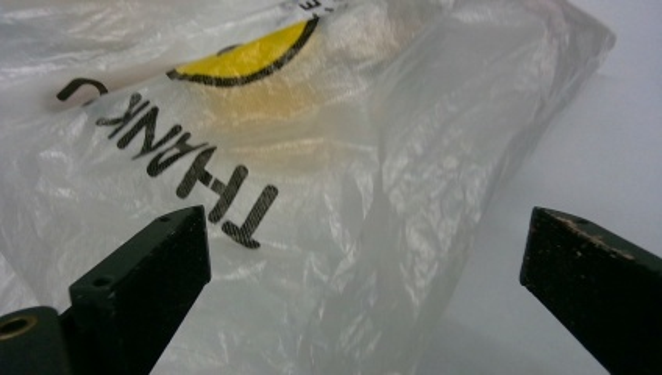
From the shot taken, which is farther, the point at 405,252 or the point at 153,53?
the point at 153,53

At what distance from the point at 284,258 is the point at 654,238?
0.164 m

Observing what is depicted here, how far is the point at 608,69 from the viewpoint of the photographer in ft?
0.700

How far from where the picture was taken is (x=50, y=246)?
17.8 cm

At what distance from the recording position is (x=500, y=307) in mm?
136

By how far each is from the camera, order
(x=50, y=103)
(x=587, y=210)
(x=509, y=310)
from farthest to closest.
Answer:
1. (x=50, y=103)
2. (x=587, y=210)
3. (x=509, y=310)

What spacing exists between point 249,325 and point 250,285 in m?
0.019

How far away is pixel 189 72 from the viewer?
0.595ft

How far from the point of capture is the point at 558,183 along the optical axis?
16.9 centimetres

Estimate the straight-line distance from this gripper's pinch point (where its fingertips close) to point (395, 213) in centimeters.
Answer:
5.8

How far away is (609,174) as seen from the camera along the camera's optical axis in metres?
0.169

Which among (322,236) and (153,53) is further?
(153,53)

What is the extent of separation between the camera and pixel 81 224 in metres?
0.182

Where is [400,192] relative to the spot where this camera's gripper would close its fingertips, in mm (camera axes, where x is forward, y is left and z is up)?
(58, -26, 4)

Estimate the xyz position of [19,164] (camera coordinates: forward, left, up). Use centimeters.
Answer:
(22.0, 20.3, 1.4)

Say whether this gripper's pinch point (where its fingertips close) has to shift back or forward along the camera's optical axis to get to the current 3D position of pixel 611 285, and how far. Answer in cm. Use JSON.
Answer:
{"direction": "back", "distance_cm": 4.5}

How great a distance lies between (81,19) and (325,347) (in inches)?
12.76

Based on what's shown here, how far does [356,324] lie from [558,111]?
168mm

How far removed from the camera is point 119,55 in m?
0.288

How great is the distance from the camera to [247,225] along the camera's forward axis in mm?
164

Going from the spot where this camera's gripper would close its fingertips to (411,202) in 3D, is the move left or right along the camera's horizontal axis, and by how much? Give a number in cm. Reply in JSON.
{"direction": "right", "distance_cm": 3.1}

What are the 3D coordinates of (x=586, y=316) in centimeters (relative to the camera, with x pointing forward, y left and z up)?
(7.3, -5.5, -2.8)

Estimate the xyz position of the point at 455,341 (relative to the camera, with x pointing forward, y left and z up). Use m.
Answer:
(0.129, -0.048, -0.059)

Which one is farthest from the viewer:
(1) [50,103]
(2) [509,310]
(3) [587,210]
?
(1) [50,103]

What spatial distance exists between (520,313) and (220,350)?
0.401ft

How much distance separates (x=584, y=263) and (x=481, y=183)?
0.337 ft
